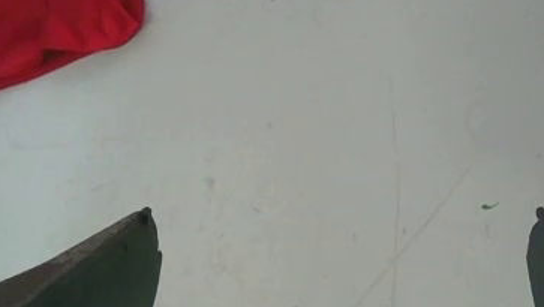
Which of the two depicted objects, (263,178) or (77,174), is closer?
(263,178)

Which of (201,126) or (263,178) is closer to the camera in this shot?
(263,178)

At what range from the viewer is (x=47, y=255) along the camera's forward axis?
611mm

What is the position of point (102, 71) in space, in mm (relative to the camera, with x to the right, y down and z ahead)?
(-168, -83, 677)

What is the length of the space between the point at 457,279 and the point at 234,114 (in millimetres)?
247

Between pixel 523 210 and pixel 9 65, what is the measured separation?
55.2cm

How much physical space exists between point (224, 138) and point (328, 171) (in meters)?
0.11

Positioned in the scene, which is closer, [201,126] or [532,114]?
[532,114]

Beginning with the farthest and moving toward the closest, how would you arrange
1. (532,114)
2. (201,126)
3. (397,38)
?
(201,126)
(397,38)
(532,114)

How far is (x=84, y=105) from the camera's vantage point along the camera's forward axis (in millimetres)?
668

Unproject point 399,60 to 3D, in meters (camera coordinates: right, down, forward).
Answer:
(0.106, -0.077, 0.527)

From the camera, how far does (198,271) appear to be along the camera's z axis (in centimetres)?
53.4

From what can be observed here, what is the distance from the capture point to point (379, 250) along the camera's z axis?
470mm

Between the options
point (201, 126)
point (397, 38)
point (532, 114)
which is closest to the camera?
point (532, 114)

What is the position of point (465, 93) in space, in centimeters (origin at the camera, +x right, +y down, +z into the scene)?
(15.1, -4.7, 48.8)

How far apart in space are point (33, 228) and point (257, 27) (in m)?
0.28

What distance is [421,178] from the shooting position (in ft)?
1.56

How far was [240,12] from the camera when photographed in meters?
0.62

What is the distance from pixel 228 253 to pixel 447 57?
0.24 m

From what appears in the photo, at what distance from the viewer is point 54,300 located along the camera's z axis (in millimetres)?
100

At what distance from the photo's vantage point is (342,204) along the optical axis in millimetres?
498

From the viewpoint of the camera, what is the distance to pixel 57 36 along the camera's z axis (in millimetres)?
693

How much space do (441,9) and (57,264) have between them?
0.47 meters
